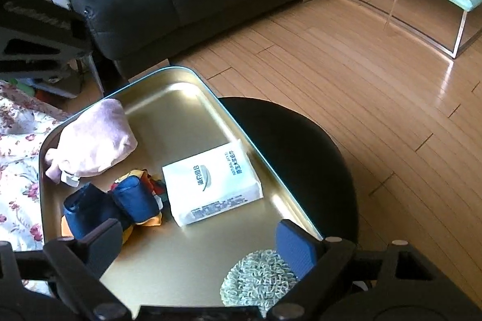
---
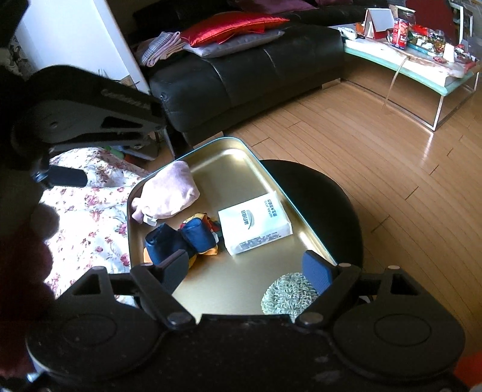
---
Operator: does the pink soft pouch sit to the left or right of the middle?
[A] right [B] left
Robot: [B]
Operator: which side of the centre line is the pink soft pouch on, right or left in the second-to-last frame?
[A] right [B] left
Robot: [B]
